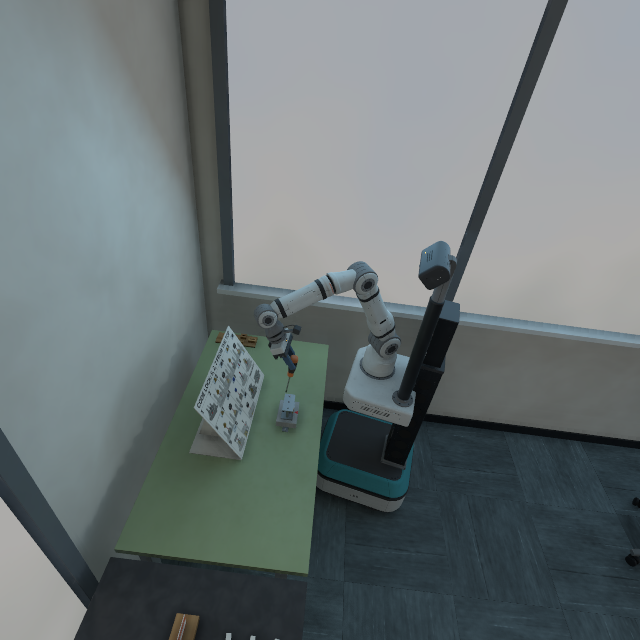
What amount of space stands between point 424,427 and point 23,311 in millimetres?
2342

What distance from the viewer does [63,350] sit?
40.59 inches

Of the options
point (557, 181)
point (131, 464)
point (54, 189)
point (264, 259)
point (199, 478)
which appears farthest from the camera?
point (264, 259)

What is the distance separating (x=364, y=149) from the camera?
166.5 cm

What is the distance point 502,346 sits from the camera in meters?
2.270

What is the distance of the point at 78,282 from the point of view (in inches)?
41.61

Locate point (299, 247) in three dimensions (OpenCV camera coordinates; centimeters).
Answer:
(-9.9, -35.2, 196.8)

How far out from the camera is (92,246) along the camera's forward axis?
1099 millimetres

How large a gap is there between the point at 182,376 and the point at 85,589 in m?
0.964

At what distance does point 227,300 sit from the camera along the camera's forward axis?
87.33 inches

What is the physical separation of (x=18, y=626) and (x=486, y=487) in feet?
7.256

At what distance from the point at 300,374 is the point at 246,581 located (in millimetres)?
839

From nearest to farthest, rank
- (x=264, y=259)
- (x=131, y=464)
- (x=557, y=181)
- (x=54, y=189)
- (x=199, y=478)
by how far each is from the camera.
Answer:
(x=54, y=189)
(x=199, y=478)
(x=131, y=464)
(x=557, y=181)
(x=264, y=259)

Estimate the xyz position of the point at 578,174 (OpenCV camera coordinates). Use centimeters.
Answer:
(105.9, -59.6, 166.1)

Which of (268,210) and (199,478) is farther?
(268,210)

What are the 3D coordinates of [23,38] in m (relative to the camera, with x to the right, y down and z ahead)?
(-0.570, -0.541, 0.780)

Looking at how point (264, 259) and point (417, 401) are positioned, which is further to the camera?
point (264, 259)

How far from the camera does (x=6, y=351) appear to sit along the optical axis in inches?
33.08

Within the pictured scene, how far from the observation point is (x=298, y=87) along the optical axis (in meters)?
1.544

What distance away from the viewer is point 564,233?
5.975 feet

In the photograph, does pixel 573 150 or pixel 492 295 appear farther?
pixel 492 295

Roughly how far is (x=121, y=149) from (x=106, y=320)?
504 millimetres

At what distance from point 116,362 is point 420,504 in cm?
176.9
